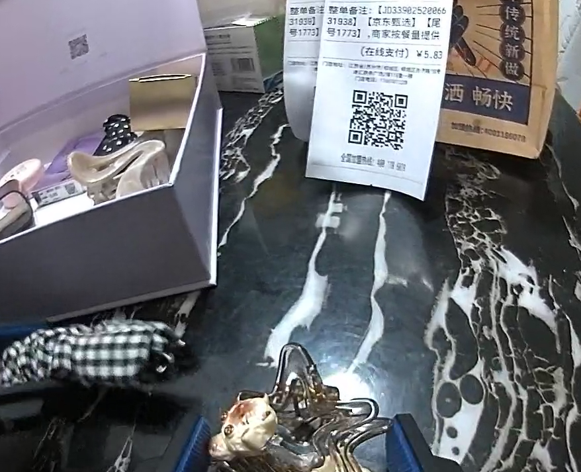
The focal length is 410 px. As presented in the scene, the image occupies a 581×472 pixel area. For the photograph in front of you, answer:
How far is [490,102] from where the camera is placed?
224 millimetres

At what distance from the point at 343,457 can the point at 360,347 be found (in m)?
0.06

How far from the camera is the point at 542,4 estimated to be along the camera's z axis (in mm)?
166

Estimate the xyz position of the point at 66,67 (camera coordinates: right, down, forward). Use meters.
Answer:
(-0.201, -0.163, 0.311)

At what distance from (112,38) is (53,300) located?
0.25m

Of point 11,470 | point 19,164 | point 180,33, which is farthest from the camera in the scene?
point 19,164

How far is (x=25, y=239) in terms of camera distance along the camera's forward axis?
15.8 centimetres

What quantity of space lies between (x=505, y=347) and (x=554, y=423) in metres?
0.04

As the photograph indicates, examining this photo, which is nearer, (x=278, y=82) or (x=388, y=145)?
(x=388, y=145)

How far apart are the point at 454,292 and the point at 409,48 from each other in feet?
0.43

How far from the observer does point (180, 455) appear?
86mm

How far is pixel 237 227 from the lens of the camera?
22.3 centimetres

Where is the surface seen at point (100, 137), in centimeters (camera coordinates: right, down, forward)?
(-16.5, -9.3, 32.6)

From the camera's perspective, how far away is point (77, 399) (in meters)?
0.15

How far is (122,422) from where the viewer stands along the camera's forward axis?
14.3 cm

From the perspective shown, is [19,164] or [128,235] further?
[19,164]

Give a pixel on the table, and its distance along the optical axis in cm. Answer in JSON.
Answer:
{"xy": [572, 326], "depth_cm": 14.3}

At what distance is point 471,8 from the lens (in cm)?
19.3
